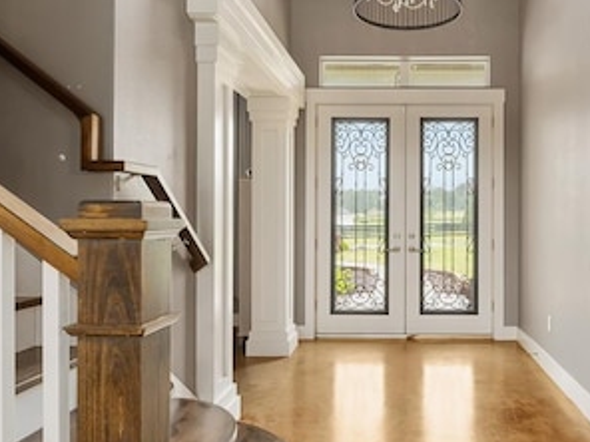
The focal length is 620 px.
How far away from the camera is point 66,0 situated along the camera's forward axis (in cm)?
267

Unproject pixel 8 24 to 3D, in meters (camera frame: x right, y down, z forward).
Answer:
(-1.12, -0.79, 2.74)

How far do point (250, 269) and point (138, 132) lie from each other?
316cm

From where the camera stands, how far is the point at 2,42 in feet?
8.50

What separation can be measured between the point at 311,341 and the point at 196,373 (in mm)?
2745

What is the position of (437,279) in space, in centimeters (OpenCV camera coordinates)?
(143, 59, 604)

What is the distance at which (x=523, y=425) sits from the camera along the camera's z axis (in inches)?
139

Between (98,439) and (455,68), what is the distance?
5661mm

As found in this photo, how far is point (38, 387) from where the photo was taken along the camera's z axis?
2.10m

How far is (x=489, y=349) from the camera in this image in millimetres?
5524

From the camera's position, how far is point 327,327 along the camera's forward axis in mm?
6188

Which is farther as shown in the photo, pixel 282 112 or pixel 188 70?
pixel 282 112

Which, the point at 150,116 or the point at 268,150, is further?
the point at 268,150

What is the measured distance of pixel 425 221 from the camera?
6020 mm

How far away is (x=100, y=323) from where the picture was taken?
45.6 inches

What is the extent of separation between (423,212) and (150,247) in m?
5.07

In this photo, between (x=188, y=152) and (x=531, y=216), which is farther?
(x=531, y=216)

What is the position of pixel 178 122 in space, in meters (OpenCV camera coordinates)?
(-0.58, -0.52, 3.39)

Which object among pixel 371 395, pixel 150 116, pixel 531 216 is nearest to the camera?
pixel 150 116

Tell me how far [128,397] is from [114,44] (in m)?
1.86

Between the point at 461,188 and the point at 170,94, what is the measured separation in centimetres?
354

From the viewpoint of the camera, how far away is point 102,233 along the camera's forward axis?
114 cm

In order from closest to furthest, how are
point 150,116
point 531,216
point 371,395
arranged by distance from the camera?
point 150,116, point 371,395, point 531,216
